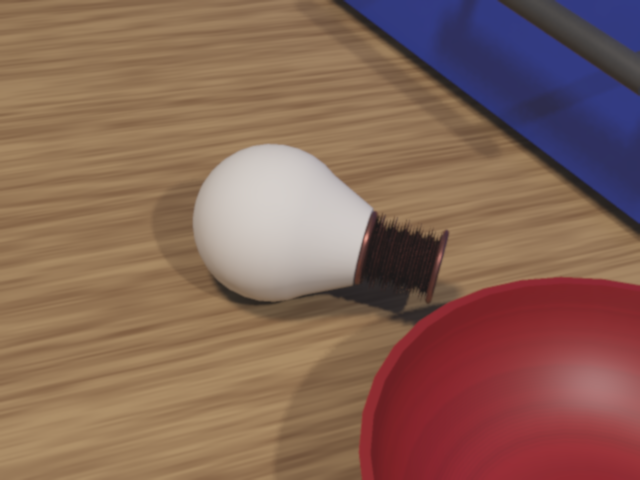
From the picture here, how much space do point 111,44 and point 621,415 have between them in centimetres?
27.1

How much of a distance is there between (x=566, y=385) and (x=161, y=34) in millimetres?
252

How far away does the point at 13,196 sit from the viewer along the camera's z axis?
40.6 cm

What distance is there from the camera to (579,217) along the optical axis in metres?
0.44

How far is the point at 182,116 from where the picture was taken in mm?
458

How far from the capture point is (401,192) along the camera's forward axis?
1.440 feet

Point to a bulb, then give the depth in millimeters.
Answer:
(302, 231), 350 millimeters

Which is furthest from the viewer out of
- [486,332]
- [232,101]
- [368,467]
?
[232,101]

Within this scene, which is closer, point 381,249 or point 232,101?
point 381,249

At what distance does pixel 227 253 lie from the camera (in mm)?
354

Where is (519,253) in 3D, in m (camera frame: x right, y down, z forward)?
(0.074, 0.005, 0.420)

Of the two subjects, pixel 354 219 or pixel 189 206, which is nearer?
pixel 354 219

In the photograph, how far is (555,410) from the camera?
349mm

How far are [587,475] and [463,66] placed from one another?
8.00 inches

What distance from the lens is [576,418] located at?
0.35 meters

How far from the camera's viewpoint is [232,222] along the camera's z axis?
35.1 cm

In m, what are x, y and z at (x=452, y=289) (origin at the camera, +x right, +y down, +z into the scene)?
(0.047, 0.017, 0.400)

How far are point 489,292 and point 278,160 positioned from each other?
0.255 ft
